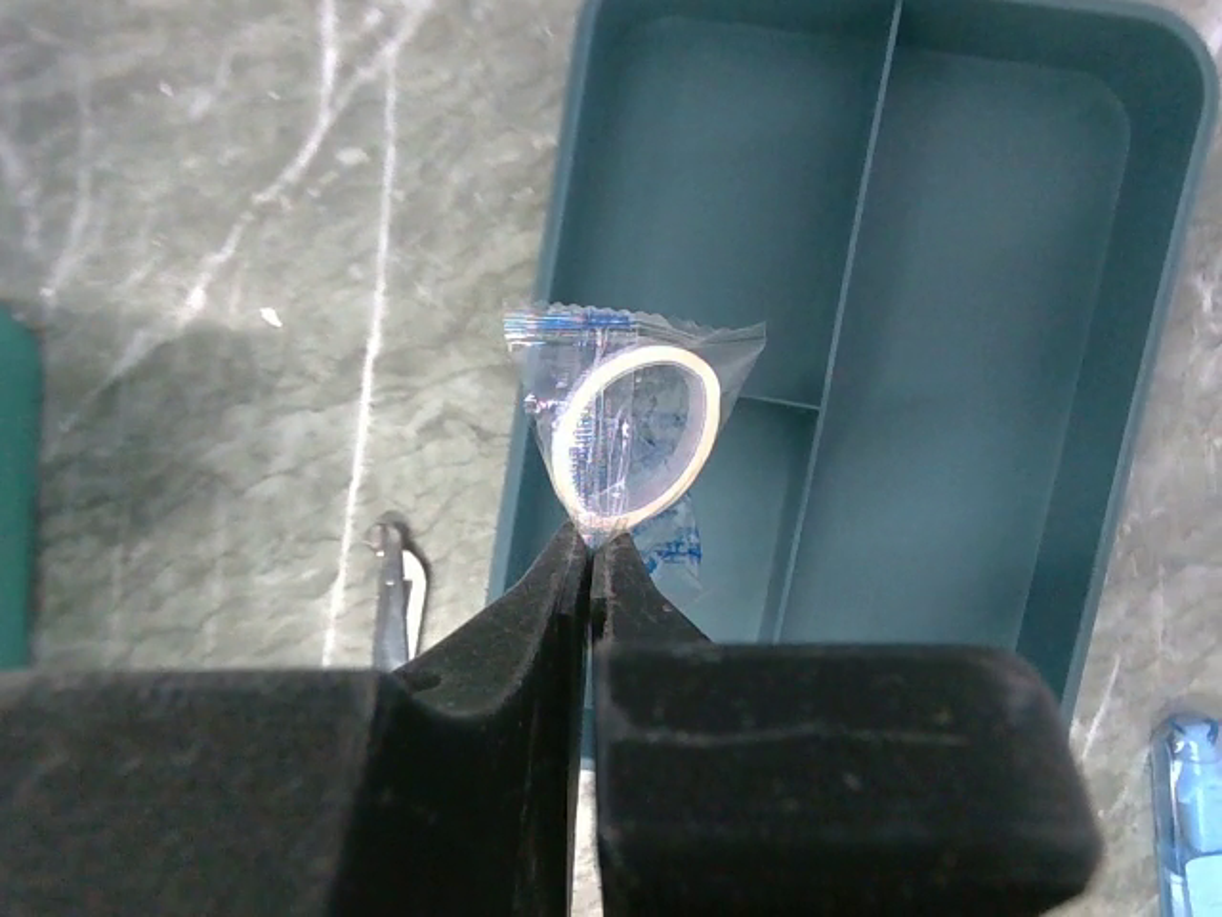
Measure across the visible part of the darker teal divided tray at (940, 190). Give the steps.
Actual size ≈ 15.3 cm
Edge pixels: (545, 247), (1148, 367)
Size in pixels = √((1148 - 545)² + (367 - 247)²) = 615 px
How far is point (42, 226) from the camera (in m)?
0.234
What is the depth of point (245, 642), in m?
0.240
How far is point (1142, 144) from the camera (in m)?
0.198
